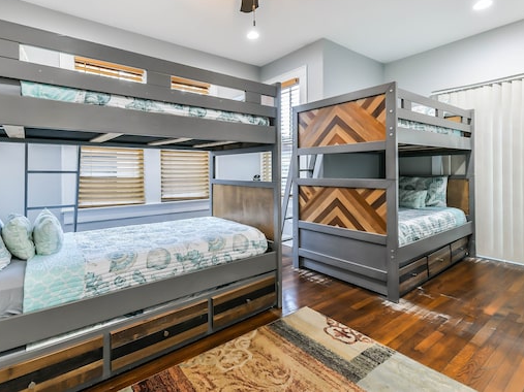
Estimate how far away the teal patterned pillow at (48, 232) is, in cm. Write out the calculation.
Edge pixels: (47, 209), (47, 255)
True size ≈ 27.3 cm
Size in pixels = 255 - 209 = 46 px
Focal length ≈ 280 px
Distance = focal length * true size / size in pixels = 280 * 27.3 / 46 = 166.2 cm
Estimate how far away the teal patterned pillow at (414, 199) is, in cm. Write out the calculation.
Edge pixels: (398, 198), (426, 198)
True size ≈ 36.0 cm
Size in pixels = 426 - 398 = 28 px
Distance = focal length * true size / size in pixels = 280 * 36.0 / 28 = 360.0 cm
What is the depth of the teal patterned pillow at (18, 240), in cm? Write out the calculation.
Edge pixels: (18, 214), (18, 259)
True size ≈ 24.4 cm
Size in pixels = 259 - 214 = 45 px
Distance = focal length * true size / size in pixels = 280 * 24.4 / 45 = 151.8 cm
